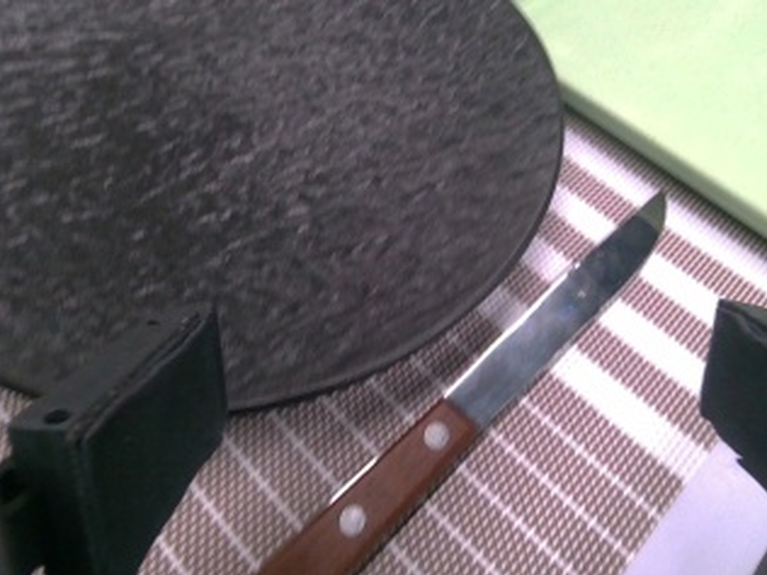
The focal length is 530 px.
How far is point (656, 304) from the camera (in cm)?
16.1
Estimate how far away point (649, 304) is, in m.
0.16
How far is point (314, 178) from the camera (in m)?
0.17
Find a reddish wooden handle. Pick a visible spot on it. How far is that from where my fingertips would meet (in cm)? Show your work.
Where the fingertips would meet: pixel (453, 326), depth: about 11.4 cm
Reddish wooden handle: pixel (341, 537), depth: about 12.4 cm
Ahead = object depth - fingertip depth = 12.4 - 11.4 = 1.0 cm
Right of the fingertips: about -2.6 cm
Down from the fingertips: about 5.1 cm
Straight-line distance = sqrt(ahead^2 + right^2 + down^2) = sqrt(1.0^2 + (-2.6)^2 + 5.1^2) = 5.8 cm
